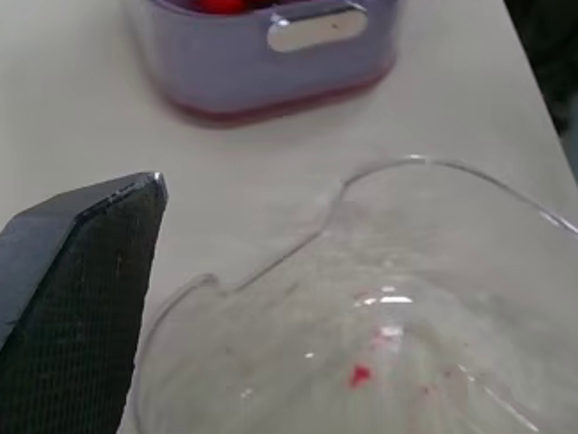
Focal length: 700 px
depth of the point at x=224, y=0 relative to the point at x=536, y=374, how much more
Round it. Tell me briefly.
Depth-wise, the point at x=224, y=0 exceeds the point at x=536, y=374 by 0.12 m.
depth of the point at x=381, y=287 relative to the point at x=24, y=278, how much more
Round it. Tell me briefly.
Depth-wise, the point at x=381, y=287 exceeds the point at x=24, y=278 by 0.25 m.
depth of the point at x=29, y=64 relative to the point at x=424, y=305, how much more
Round it. Tell me briefly.
Depth-wise, the point at x=29, y=64 exceeds the point at x=424, y=305 by 0.10 m.
How far into the scene is the point at x=520, y=157, counting from the camera? Round it. Tell me briefly.
The range from the camera to the point at x=520, y=157 is 0.38 m.
Give the 3D distance separating the point at x=424, y=305 and the point at x=536, y=374. Round it. Tell me briefly.
The straight-line distance between the point at x=424, y=305 and the point at x=536, y=374 is 0.05 m.
